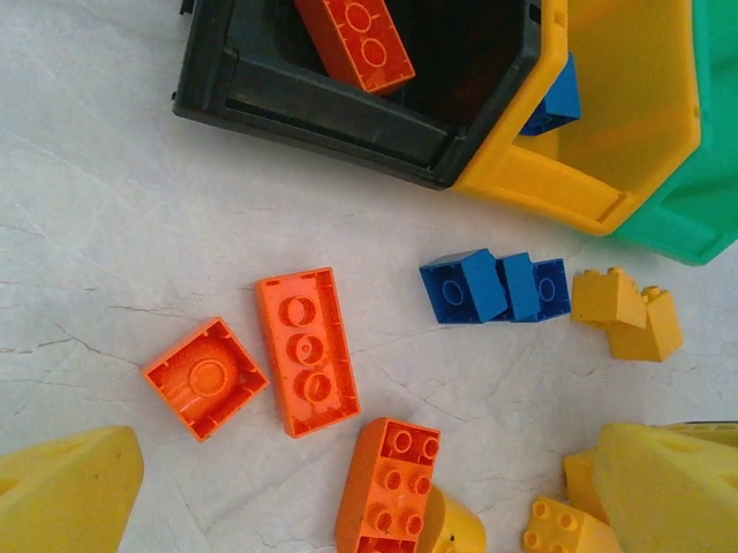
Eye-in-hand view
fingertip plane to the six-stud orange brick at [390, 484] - 64 mm
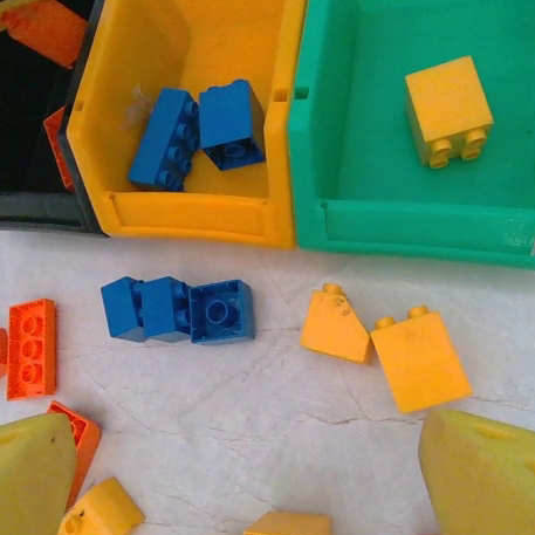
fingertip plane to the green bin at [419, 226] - 126 mm
